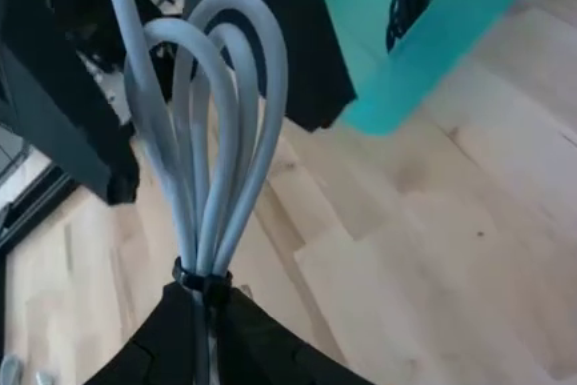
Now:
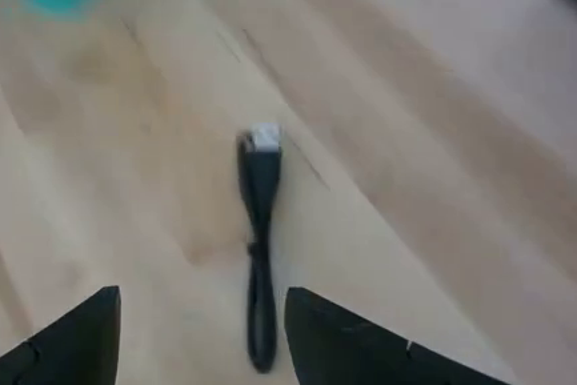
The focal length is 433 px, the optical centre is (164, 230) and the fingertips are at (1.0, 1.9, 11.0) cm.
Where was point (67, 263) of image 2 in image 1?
[406, 358]
